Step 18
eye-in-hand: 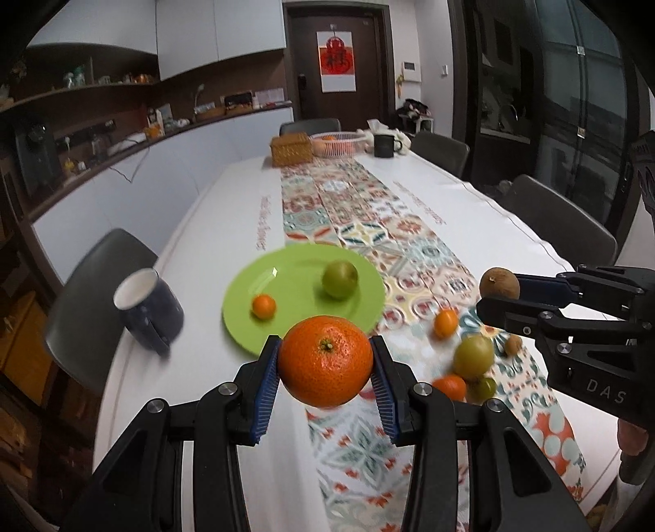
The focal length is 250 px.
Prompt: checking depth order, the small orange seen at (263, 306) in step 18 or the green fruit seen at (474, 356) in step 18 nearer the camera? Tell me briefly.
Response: The green fruit is closest.

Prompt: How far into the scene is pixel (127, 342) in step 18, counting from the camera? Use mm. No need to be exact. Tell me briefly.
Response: It's roughly 299 mm from the lens.

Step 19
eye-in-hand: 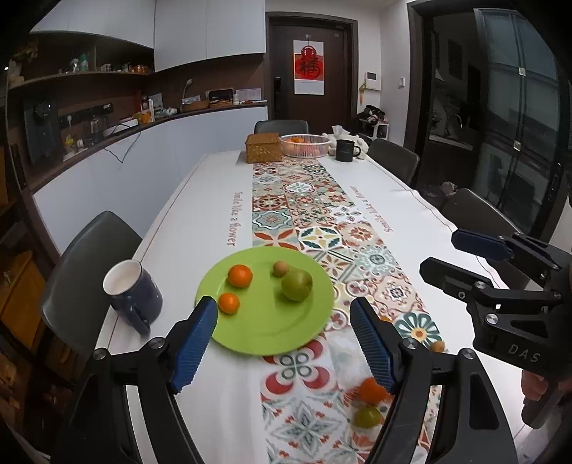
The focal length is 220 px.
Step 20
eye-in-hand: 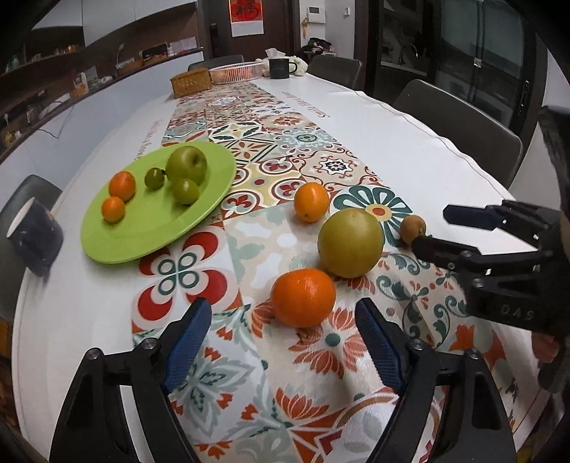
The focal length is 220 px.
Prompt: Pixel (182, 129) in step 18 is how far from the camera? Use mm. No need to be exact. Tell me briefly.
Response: 1462 mm, roughly.

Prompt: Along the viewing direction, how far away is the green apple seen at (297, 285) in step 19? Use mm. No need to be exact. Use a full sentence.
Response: The green apple seen at (297, 285) in step 19 sits about 317 mm away.

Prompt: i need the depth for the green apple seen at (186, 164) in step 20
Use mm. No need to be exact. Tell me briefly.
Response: Around 206 mm.

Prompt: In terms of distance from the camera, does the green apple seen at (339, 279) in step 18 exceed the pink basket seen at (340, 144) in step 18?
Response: no

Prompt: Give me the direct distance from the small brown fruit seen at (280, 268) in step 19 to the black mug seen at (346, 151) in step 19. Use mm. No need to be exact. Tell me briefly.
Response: I'd say 758 mm.

